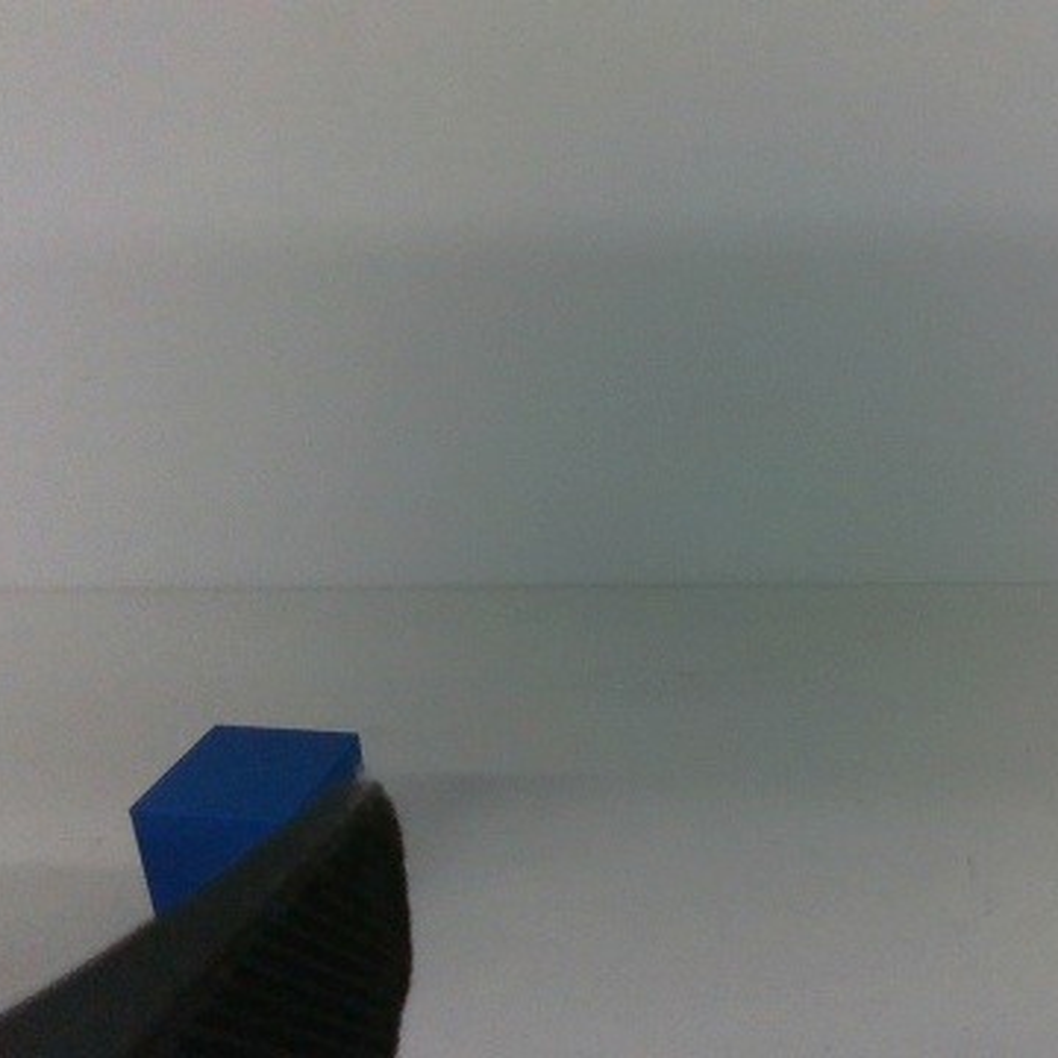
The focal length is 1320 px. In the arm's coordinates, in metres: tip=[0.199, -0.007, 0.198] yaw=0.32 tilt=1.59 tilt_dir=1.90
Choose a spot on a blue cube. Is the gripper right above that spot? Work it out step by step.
Blue cube: pixel (242, 815)
Going straight down, the gripper lands: below the image
Offset right in the image ≈ -0.156 m
Offset up in the image ≈ 0.235 m
Image right, in the arm's axes = (cos(yaw), sin(yaw)) = (cos(0.32), sin(0.32)) = (0.949, 0.315)
Image up, in the arm's axes = (-sin(yaw), cos(yaw)) = (-0.315, 0.949)
Move = offset right × image right + offset up × image up = -0.156 × (0.949, 0.315) + 0.235 × (-0.315, 0.949) = (-0.222, 0.174) m
New position = tip + move = (0.199, -0.007) + (-0.222, 0.174) = (-0.023, 0.167) m
Distance to move = √((-0.222)² + 0.174²) = 0.282 m
Lined up (within 0.02 m)? 0.282 ≥ 0.02, so no
